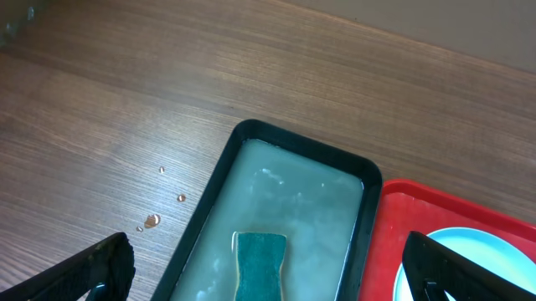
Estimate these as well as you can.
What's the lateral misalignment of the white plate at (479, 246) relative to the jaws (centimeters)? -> right: 25.3 centimeters
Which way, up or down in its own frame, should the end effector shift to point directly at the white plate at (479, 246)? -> down
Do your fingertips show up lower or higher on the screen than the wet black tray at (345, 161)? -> lower
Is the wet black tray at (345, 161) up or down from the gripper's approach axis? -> down
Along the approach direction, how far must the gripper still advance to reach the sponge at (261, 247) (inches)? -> around 5.7 inches
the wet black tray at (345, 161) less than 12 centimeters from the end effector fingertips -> nope
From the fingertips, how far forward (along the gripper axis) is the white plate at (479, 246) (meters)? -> around 0.169 meters
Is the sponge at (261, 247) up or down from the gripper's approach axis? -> down
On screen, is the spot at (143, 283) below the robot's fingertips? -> yep
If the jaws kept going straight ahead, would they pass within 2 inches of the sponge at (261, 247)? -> nope
